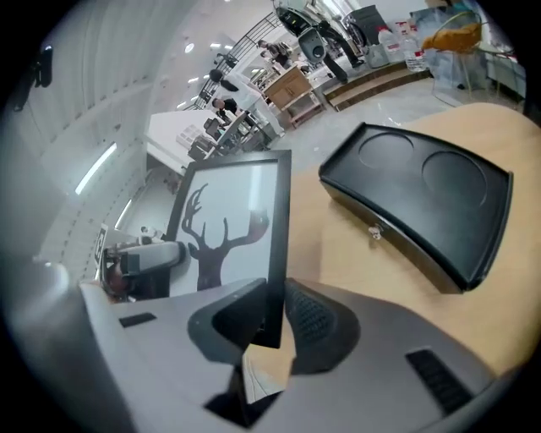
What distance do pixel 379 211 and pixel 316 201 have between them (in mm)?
159

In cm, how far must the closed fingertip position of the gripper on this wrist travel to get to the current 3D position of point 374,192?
15.1

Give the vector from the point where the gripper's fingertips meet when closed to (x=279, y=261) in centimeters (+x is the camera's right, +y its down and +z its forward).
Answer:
(1.1, -0.9, 0.8)

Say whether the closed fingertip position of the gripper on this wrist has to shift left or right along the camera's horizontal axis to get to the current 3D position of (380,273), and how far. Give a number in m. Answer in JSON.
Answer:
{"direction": "right", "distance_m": 0.152}

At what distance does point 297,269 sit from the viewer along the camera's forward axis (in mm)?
225

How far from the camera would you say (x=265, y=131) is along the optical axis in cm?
220.1

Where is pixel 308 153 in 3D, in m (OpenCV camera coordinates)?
(0.351, -0.631, 1.220)

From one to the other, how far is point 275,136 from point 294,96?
36.06 inches

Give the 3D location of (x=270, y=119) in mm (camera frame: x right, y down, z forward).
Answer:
(-84, -1572, 1819)

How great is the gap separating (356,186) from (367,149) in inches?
2.89

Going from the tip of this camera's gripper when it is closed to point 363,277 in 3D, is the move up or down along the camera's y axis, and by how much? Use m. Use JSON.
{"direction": "down", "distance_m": 0.038}

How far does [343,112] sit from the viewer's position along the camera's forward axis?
116.3 centimetres

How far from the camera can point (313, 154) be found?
45.75 inches

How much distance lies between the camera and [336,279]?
0.568ft

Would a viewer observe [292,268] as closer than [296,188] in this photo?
Yes

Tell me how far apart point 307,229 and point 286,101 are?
2.04m

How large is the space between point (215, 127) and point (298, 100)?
2.37m

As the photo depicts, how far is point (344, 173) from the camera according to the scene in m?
0.17

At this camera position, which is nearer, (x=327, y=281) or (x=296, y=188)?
(x=327, y=281)

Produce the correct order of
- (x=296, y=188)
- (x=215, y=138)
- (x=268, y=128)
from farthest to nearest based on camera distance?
(x=215, y=138)
(x=268, y=128)
(x=296, y=188)

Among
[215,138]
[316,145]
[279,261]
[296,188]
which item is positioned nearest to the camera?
[279,261]

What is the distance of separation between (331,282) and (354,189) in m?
0.14

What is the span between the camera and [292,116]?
1.85 metres

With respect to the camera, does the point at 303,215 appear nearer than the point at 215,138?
Yes

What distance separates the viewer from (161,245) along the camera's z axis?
0.10 metres

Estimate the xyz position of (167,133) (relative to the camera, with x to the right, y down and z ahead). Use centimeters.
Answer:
(-354.4, -268.0, 300.8)

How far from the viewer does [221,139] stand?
2.09m
